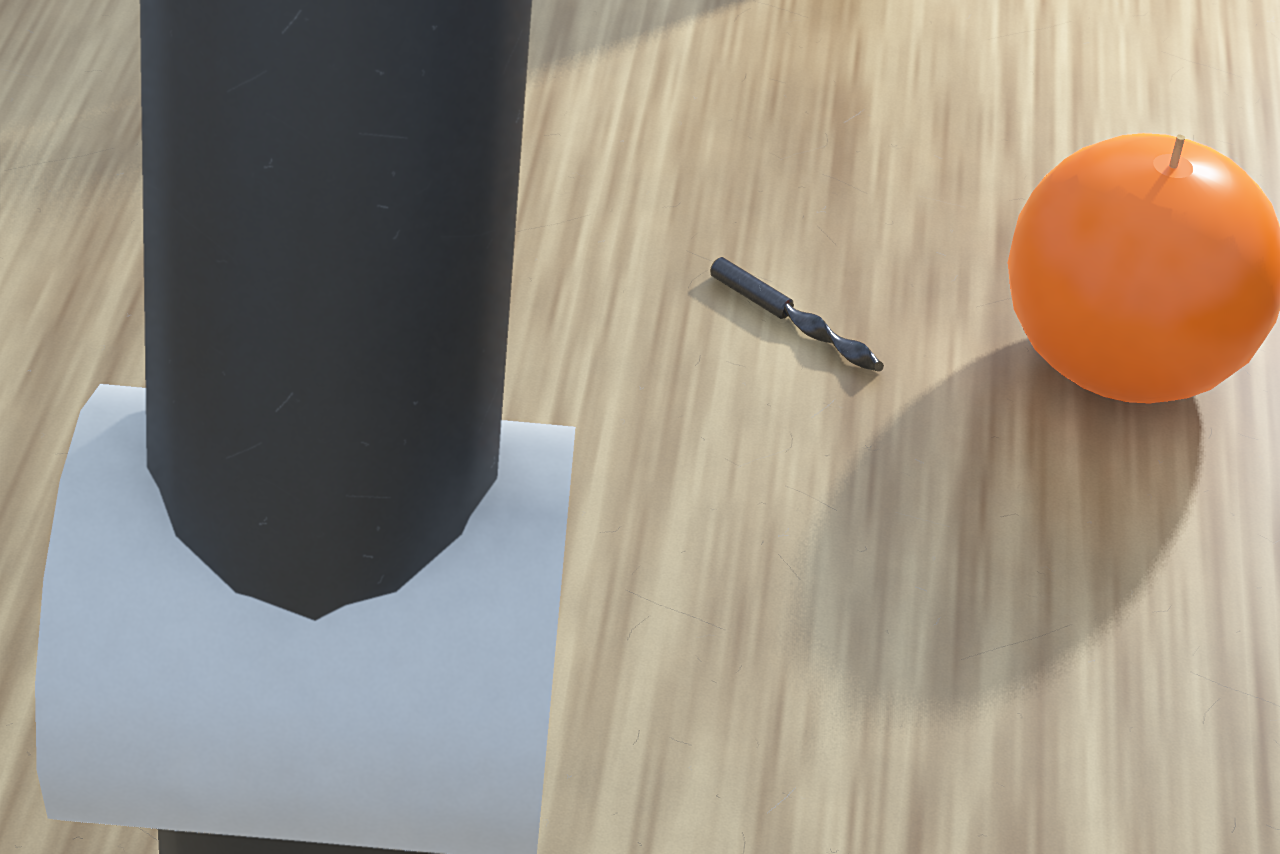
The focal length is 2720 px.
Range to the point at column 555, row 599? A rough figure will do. roughly 453 millimeters
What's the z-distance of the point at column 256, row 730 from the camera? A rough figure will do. roughly 454 millimeters
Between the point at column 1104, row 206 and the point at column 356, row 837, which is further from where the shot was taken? the point at column 1104, row 206
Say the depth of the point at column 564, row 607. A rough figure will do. roughly 739 millimeters
